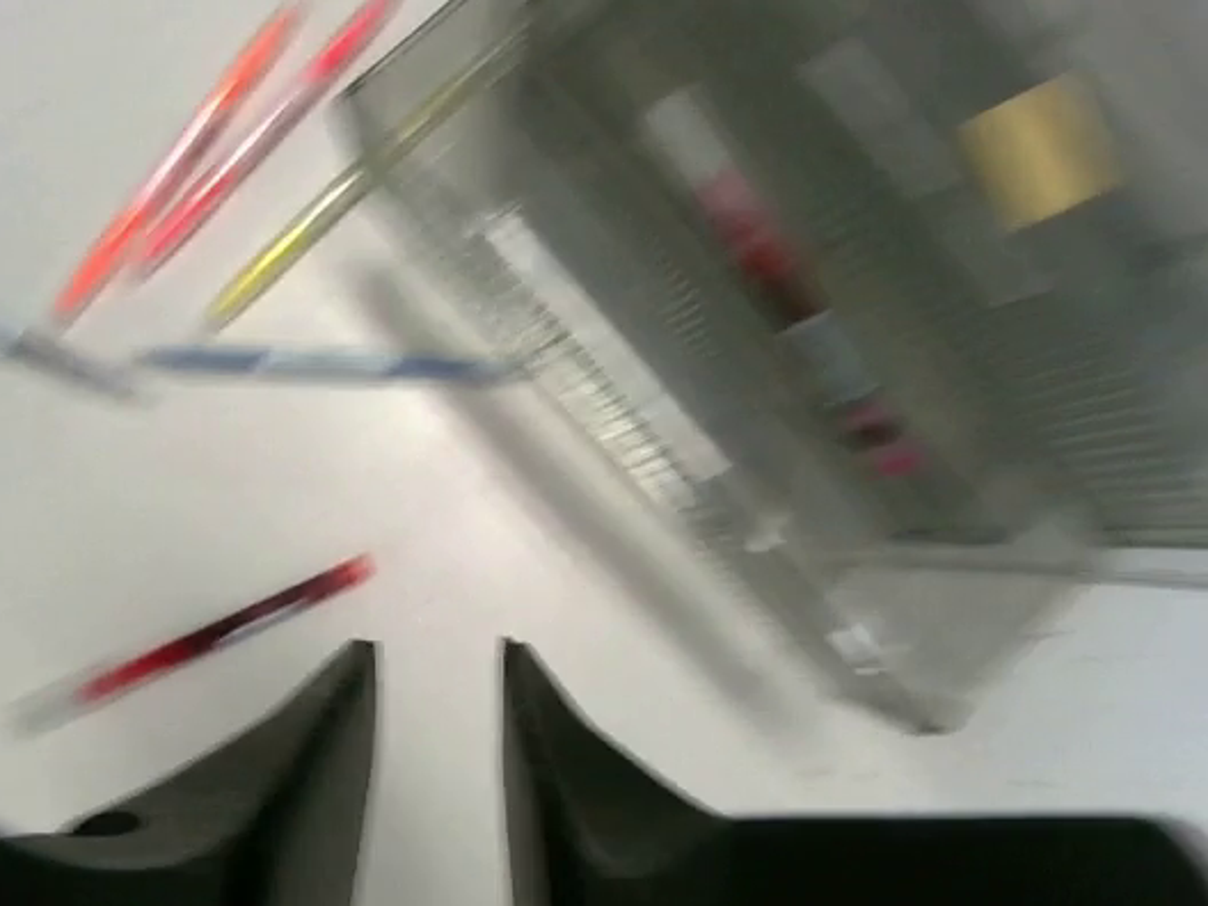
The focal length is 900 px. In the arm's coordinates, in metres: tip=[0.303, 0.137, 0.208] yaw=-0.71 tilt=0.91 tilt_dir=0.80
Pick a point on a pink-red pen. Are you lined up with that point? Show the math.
Pink-red pen: at (60, 703)
Where the gripper would land, going straight down: (419, 618)
Offset right in the image ~ -0.134 m
Offset up in the image ~ -0.033 m
Image right, in the arm's axes = (cos(yaw), sin(yaw)) = (cos(-0.71), sin(-0.71)) = (0.758, -0.652)
Image up, in the arm's axes = (-sin(yaw), cos(yaw)) = (0.652, 0.758)
Move = offset right * image right + offset up * image up = -0.134 * (0.758, -0.652) + (-0.033) * (0.652, 0.758) = (-0.123, 0.062) m
New position = tip + move = (0.303, 0.137) + (-0.123, 0.062) = (0.180, 0.199) m
Length of the move = sqrt((-0.123)**2 + 0.062**2) = 0.138 m
Lined up (within 0.02 m)? 0.138 >= 0.02, so no
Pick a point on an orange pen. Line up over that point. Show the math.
Orange pen: at (255, 58)
Where the gripper would land, going straight down: (419, 618)
Offset right in the image ~ -0.064 m
Offset up in the image ~ 0.209 m
Image right, in the arm's axes = (cos(yaw), sin(yaw)) = (cos(-0.71), sin(-0.71)) = (0.758, -0.652)
Image up, in the arm's axes = (-sin(yaw), cos(yaw)) = (0.652, 0.758)
Move = offset right * image right + offset up * image up = -0.064 * (0.758, -0.652) + 0.209 * (0.652, 0.758) = (0.088, 0.200) m
New position = tip + move = (0.303, 0.137) + (0.088, 0.200) = (0.391, 0.337) m
Length of the move = sqrt(0.088**2 + 0.200**2) = 0.219 m
Lined up already (within 0.02 m)? 0.219 >= 0.02, so no
